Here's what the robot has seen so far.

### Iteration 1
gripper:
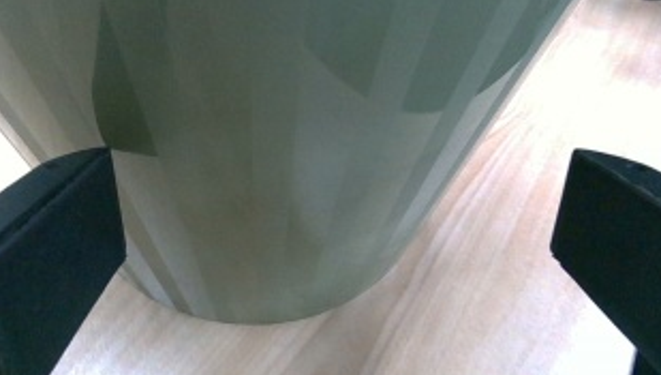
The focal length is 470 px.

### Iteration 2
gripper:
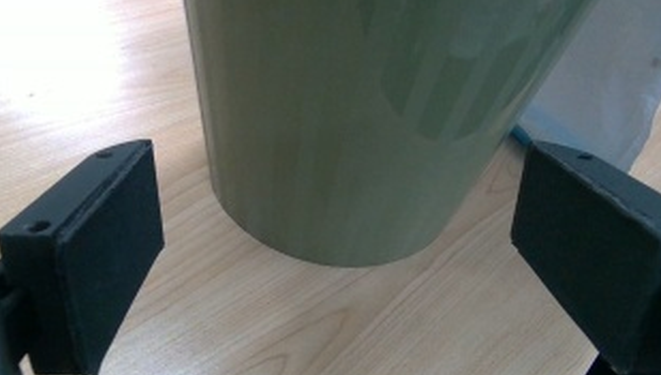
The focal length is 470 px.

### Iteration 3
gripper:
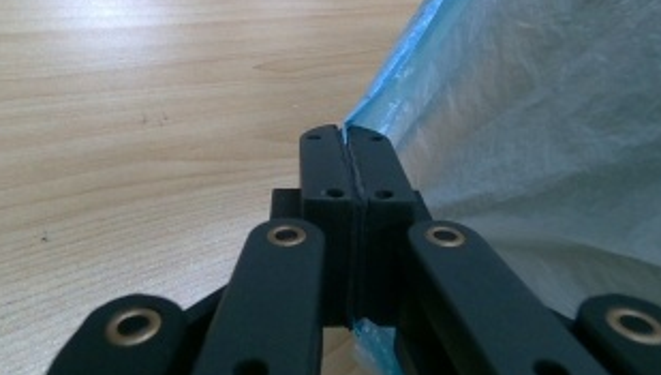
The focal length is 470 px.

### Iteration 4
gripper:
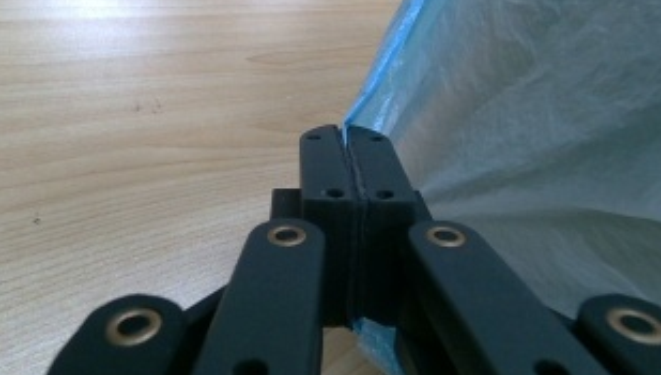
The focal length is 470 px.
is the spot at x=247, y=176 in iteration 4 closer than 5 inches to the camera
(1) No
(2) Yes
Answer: (1)
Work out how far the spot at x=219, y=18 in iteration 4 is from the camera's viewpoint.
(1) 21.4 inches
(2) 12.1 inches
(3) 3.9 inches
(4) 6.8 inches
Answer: (2)
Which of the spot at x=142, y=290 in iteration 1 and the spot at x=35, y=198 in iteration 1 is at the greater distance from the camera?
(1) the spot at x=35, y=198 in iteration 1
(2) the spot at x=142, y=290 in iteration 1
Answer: (2)
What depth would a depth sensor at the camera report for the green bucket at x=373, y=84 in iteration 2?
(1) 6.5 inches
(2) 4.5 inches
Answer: (1)
